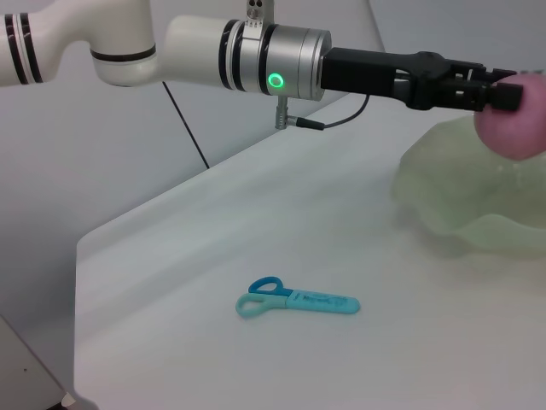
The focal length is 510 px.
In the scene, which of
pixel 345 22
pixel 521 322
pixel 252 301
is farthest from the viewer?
pixel 345 22

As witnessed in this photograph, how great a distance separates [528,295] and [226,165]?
1.861ft

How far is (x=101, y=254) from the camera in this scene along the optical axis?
0.731m

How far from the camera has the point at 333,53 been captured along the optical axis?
1.313 feet

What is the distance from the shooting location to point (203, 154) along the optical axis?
87.7 centimetres

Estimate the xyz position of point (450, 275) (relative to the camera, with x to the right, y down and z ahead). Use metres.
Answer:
(0.135, 0.055, 0.410)

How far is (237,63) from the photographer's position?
1.334 feet

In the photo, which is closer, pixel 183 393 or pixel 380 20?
pixel 183 393

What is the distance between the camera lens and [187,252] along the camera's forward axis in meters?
0.631

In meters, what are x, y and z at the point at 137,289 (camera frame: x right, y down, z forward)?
(-0.163, 0.096, 0.599)

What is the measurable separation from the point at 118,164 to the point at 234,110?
20.8cm

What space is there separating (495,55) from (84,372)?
1.985ft

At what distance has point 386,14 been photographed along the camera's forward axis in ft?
2.746

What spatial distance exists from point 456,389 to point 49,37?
14.55 inches

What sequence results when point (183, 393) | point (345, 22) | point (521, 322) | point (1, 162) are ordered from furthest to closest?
1. point (345, 22)
2. point (1, 162)
3. point (183, 393)
4. point (521, 322)

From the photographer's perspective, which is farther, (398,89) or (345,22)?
(345,22)

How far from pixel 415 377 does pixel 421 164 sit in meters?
0.216

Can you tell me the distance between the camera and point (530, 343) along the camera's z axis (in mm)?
328

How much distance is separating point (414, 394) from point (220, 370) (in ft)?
0.531

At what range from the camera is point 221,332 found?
463 mm

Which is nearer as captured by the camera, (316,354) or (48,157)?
(316,354)

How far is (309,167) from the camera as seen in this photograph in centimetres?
70.8

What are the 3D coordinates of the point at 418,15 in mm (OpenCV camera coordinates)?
(205, -280, 766)
